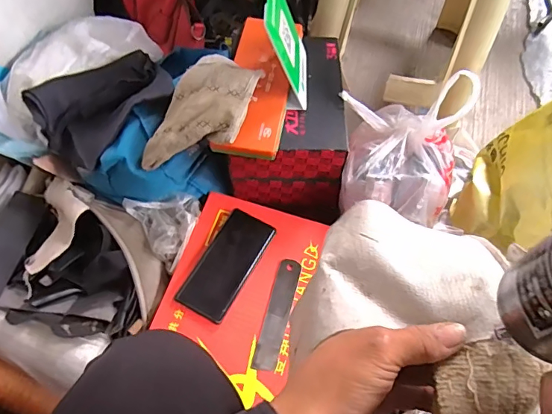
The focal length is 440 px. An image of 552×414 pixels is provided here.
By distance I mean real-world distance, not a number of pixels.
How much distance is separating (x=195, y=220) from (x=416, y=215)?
0.308m

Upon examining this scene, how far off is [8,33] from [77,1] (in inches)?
6.29

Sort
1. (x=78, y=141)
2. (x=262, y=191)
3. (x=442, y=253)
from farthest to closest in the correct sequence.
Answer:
(x=262, y=191) → (x=78, y=141) → (x=442, y=253)

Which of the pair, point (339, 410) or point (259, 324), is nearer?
point (339, 410)

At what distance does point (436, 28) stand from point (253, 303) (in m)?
0.729

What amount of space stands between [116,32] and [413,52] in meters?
0.591

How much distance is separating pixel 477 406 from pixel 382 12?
2.901 ft

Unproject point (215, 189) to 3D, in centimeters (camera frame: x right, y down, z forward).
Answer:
(-9.2, -2.6, 68.4)

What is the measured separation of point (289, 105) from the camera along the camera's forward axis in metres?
0.607

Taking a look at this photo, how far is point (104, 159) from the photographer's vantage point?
0.582 metres

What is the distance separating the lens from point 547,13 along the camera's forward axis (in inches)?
37.41

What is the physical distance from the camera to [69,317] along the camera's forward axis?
1.823 ft

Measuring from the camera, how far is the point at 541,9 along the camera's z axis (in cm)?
95.2

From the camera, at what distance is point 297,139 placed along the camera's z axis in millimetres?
597

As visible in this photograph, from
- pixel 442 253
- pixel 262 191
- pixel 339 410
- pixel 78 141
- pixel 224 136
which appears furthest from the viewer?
pixel 262 191

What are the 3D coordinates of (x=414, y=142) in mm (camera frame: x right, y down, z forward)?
(195, -90, 620)

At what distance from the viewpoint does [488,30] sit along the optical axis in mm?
662

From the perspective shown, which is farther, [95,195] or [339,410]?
[95,195]

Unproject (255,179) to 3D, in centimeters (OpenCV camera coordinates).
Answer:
(-2.9, -4.0, 64.7)

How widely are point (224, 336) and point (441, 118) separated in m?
0.406

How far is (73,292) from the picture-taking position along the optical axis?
589mm

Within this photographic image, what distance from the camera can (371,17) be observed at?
94.2 cm

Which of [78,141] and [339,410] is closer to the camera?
[339,410]
